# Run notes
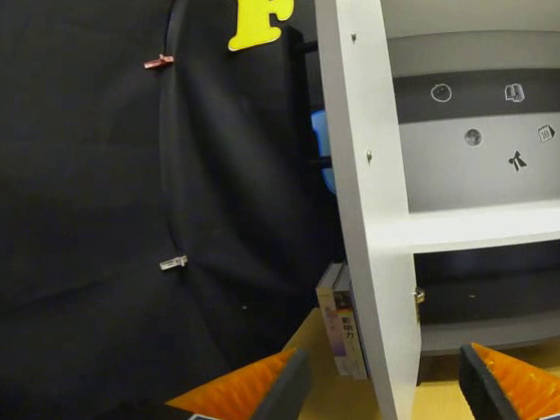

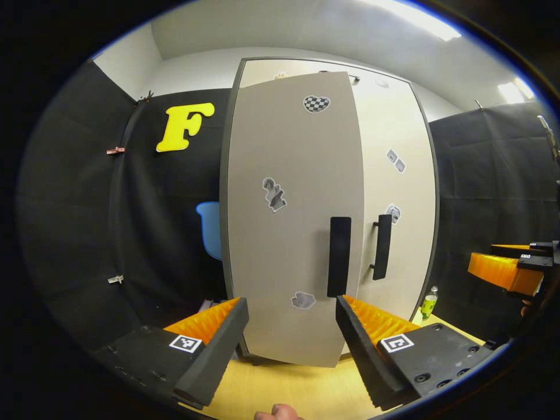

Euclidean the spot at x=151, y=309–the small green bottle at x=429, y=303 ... 55.2in
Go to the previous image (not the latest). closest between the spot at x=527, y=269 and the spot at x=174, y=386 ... the spot at x=527, y=269
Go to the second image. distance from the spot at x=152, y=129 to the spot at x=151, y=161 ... 8.9in
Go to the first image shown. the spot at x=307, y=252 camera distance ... 40.0in
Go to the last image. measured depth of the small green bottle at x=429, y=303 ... 20.2in
